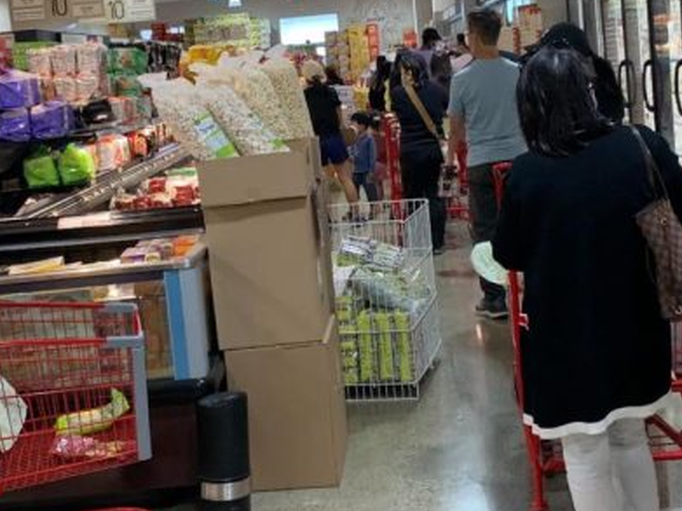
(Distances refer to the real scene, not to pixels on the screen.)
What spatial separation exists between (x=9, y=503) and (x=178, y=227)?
1176 millimetres

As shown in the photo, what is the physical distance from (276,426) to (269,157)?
1012 millimetres

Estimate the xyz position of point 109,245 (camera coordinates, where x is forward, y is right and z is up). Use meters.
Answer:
(4.37, -0.92, 0.05)

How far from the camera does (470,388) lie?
5.18 metres

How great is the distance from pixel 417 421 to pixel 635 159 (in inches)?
87.1

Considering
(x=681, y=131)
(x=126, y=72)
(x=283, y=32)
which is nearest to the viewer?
(x=681, y=131)

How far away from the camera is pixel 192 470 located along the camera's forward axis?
404cm

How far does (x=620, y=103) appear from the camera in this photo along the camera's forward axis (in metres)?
3.06

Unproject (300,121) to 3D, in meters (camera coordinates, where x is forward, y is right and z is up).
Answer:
(4.54, -0.17, 0.56)

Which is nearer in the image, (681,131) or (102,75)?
(102,75)

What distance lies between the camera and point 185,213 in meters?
4.30

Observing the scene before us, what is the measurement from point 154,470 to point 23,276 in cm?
85

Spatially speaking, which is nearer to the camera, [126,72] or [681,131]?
[681,131]

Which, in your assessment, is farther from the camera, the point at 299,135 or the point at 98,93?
the point at 98,93

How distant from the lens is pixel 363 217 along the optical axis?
5951mm

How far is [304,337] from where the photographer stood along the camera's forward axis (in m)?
4.09

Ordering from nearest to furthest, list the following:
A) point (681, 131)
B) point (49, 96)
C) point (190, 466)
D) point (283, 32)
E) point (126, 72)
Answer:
1. point (190, 466)
2. point (49, 96)
3. point (681, 131)
4. point (126, 72)
5. point (283, 32)

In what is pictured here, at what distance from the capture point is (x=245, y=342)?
4.10 metres

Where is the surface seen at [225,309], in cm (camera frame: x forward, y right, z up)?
(409, -43, -20)

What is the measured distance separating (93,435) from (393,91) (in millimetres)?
5537

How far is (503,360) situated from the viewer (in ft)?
18.3

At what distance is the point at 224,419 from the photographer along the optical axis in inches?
151

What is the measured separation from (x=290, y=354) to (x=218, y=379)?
278mm
